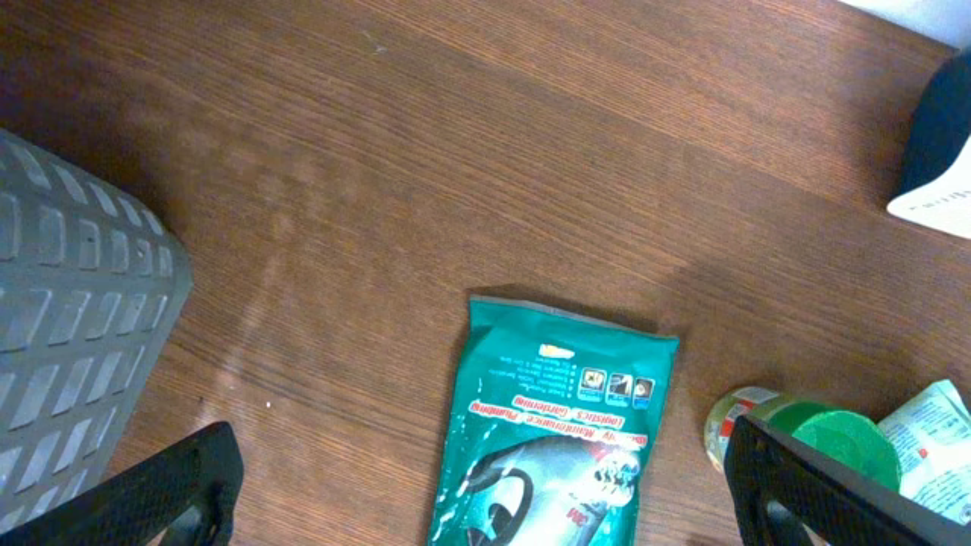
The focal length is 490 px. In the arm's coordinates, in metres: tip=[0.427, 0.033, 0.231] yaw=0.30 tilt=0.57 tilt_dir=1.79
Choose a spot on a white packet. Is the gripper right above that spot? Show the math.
White packet: pixel (926, 429)
Spot straight below the gripper: (468, 363)
Offset right in the image ≈ 0.298 m
Offset up in the image ≈ -0.042 m
Image right, in the arm's axes = (cos(yaw), sin(yaw)) = (cos(0.30), sin(0.30)) = (0.955, 0.296)
Image up, in the arm's axes = (-sin(yaw), cos(yaw)) = (-0.296, 0.955)
Move = offset right × image right + offset up × image up = 0.298 × (0.955, 0.296) + (-0.042) × (-0.296, 0.955) = (0.297, 0.048) m
New position = tip + move = (0.427, 0.033) + (0.297, 0.048) = (0.724, 0.081) m
Length of the move = √(0.297² + 0.048²) = 0.301 m
Lined up (within 0.02 m)? 0.301 ≥ 0.02, so no
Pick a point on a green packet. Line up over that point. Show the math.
Green packet: pixel (565, 373)
Spot straight below the gripper: (468, 363)
Offset right in the image ≈ 0.062 m
Offset up in the image ≈ -0.007 m
Image right, in the arm's axes = (cos(yaw), sin(yaw)) = (cos(0.30), sin(0.30)) = (0.955, 0.296)
Image up, in the arm's axes = (-sin(yaw), cos(yaw)) = (-0.296, 0.955)
Move = offset right × image right + offset up × image up = 0.062 × (0.955, 0.296) + (-0.007) × (-0.296, 0.955) = (0.061, 0.012) m
New position = tip + move = (0.427, 0.033) + (0.061, 0.012) = (0.488, 0.045) m
Length of the move = √(0.061² + 0.012²) = 0.062 m
Already lined up (within 0.02 m)? 0.062 ≥ 0.02, so no
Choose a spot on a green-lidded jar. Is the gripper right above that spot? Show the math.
Green-lidded jar: pixel (827, 426)
Spot straight below the gripper: (468, 363)
Offset right in the image ≈ 0.190 m
Offset up in the image ≈ -0.029 m
Image right, in the arm's axes = (cos(yaw), sin(yaw)) = (cos(0.30), sin(0.30)) = (0.955, 0.296)
Image up, in the arm's axes = (-sin(yaw), cos(yaw)) = (-0.296, 0.955)
Move = offset right × image right + offset up × image up = 0.190 × (0.955, 0.296) + (-0.029) × (-0.296, 0.955) = (0.190, 0.029) m
New position = tip + move = (0.427, 0.033) + (0.190, 0.029) = (0.617, 0.062) m
Length of the move = √(0.190² + 0.029²) = 0.192 m
Lined up (within 0.02 m)? 0.192 ≥ 0.02, so no
